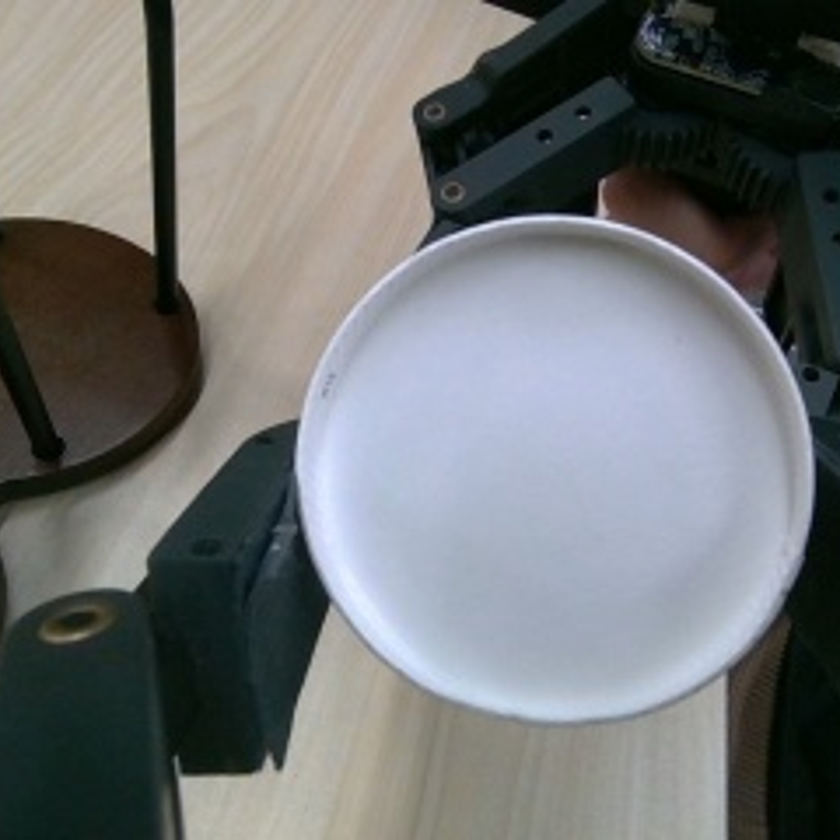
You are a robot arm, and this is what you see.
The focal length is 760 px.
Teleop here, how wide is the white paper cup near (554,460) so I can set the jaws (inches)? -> Around 2.2 in across.
